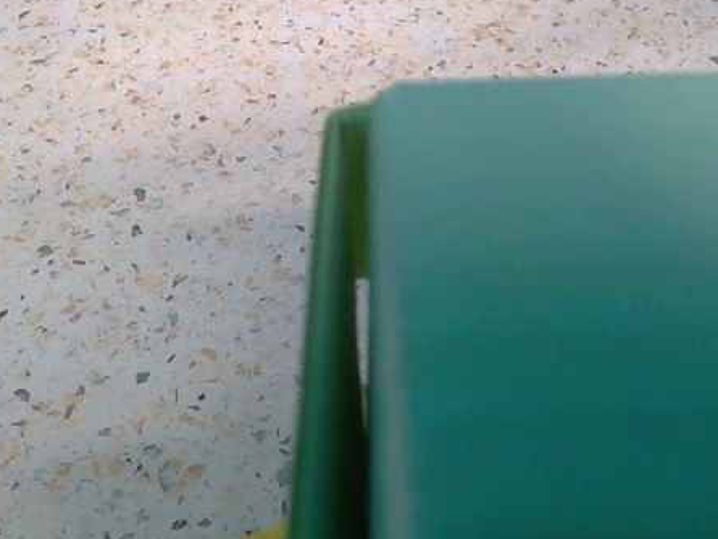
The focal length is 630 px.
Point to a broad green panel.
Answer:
[628, 378]

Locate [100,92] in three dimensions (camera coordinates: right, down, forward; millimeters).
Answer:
(-75, -51, 186)

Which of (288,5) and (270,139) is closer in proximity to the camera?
(270,139)

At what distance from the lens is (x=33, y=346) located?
0.140 m

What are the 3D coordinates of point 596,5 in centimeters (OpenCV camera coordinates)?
(7.5, -8.4, 20.3)

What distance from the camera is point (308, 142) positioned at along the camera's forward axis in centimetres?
17.2

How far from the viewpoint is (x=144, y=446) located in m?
0.127

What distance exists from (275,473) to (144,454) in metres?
0.027

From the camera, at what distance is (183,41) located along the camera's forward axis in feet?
0.649

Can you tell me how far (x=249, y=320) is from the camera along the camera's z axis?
142 millimetres

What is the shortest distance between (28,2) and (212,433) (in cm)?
16.6

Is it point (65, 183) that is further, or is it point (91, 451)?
point (65, 183)

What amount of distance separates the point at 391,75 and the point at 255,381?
10.1 centimetres

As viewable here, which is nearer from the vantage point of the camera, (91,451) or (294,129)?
(91,451)

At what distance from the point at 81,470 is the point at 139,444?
12mm

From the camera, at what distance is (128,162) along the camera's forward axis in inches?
6.70

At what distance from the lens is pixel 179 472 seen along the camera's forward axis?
124 mm

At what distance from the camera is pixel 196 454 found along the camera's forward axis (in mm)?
125
